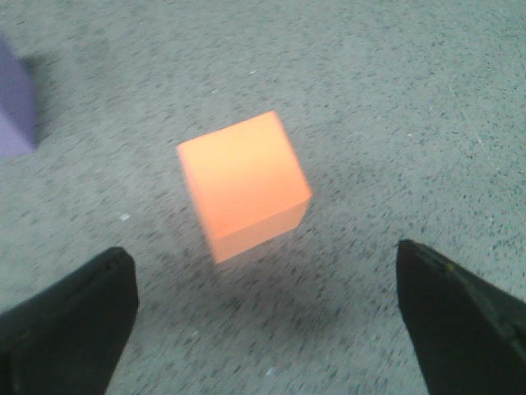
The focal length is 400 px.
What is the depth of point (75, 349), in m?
0.078
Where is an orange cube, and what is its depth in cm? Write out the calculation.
Position in the image: (251, 192)
Edges: (195, 204), (299, 164)
Size in the image = sqrt((299 - 195)^2 + (204 - 164)^2) = 111 px
Actual size: about 6.3 cm
Depth = focal length * actual size / size in the image = 400 * 6.3 / 111 = 22.7 cm
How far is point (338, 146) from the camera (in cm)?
30.7
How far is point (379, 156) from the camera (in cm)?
30.6
